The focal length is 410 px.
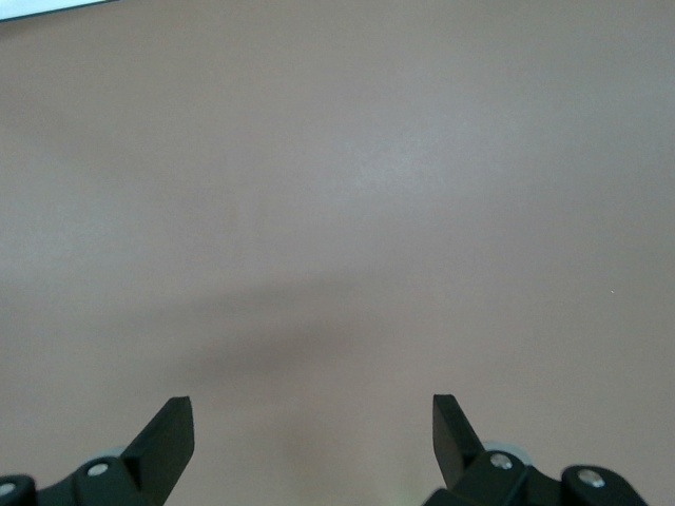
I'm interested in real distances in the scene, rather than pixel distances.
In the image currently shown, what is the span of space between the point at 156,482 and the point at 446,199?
1.957 feet

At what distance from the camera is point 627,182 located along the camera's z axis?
2.085 feet

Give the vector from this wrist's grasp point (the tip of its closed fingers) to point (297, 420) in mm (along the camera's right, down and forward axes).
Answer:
(-61, 222, 528)

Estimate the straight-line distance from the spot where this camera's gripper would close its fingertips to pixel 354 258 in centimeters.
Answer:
50.2

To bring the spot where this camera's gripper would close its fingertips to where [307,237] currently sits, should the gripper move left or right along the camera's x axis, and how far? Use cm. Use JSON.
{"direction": "left", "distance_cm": 4.2}

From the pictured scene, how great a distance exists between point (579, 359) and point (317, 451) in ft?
1.52

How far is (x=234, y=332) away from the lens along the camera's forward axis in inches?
26.73

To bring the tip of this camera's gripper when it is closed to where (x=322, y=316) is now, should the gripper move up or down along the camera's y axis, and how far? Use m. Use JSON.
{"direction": "down", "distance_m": 0.042}

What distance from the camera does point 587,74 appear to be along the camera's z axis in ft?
2.04

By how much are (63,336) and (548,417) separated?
2.723ft

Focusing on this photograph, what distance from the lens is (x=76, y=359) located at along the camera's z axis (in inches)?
27.20

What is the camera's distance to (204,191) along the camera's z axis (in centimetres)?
65.8

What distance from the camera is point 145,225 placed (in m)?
0.67

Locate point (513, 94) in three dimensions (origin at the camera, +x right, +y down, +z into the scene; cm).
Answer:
(26.8, -24.9, 62.9)

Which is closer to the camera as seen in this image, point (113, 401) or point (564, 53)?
point (564, 53)

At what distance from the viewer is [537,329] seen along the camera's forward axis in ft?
2.17

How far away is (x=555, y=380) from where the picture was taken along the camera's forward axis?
67.0 centimetres

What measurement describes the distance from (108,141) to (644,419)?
99.3cm

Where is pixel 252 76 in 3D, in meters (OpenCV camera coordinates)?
(-0.138, -0.280, 0.638)

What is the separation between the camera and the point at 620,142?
63.0 cm

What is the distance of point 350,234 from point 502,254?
24.6 cm

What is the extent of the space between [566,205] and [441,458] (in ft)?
2.02

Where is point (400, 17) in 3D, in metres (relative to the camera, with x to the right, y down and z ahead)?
(0.092, -0.365, 0.623)
